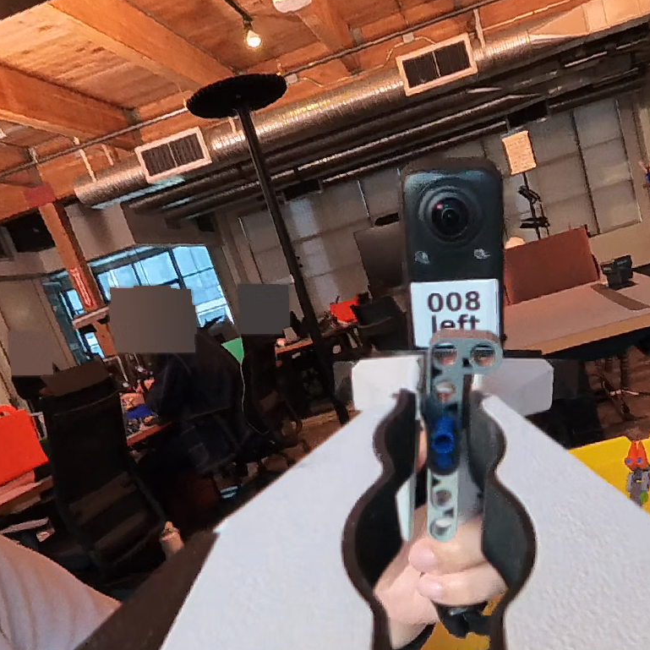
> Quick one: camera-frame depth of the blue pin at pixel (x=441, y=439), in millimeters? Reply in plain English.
From the lens, the blue pin at pixel (x=441, y=439) is about 144 millimeters away.
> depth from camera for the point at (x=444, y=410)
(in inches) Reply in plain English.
From the viewpoint of this photo, the point at (x=444, y=410) is 5.6 inches away.
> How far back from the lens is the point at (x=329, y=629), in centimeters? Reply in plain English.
In this image, the depth of the point at (x=329, y=629) is roughly 7.5 centimeters.
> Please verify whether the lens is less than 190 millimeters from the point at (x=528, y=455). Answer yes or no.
Yes
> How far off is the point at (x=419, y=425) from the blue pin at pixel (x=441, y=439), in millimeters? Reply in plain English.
The straight-line distance between the blue pin at pixel (x=441, y=439) and the point at (x=419, y=425) is 6 millimeters.
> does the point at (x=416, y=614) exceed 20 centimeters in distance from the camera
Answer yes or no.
Yes
